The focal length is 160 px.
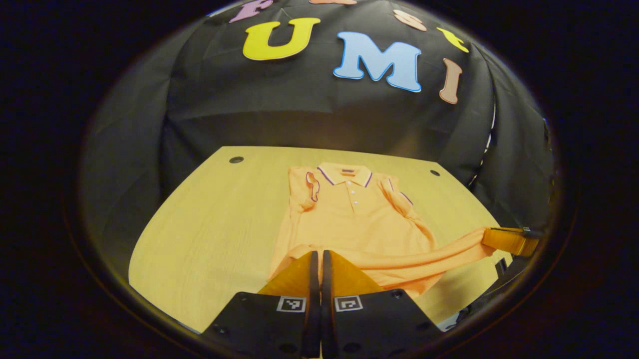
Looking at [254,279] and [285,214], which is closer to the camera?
[254,279]

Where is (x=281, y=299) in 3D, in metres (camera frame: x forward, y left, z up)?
(0.062, 0.020, -0.070)

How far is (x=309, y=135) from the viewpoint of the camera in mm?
672

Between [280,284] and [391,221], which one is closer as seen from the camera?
[280,284]

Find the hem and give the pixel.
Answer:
(424,262)

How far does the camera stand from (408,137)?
0.658 m

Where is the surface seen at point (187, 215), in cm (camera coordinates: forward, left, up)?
(30.4, 34.5, -9.3)

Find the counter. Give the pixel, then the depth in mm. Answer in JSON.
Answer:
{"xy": [209, 219], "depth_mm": 310}

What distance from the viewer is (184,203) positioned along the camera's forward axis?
33.6 centimetres

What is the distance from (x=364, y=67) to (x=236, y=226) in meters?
0.770

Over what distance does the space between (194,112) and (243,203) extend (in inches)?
26.90

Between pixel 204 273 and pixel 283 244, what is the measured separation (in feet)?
0.594

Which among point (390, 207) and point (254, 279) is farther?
point (390, 207)

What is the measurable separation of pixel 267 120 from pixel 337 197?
494 mm

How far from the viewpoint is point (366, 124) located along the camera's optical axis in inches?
24.91

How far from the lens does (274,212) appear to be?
1.180 feet

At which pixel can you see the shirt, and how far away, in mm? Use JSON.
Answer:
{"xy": [349, 219], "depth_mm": 354}

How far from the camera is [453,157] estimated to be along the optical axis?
70.6 cm

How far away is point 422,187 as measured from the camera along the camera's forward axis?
19.92 inches

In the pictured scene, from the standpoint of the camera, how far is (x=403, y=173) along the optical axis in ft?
1.912
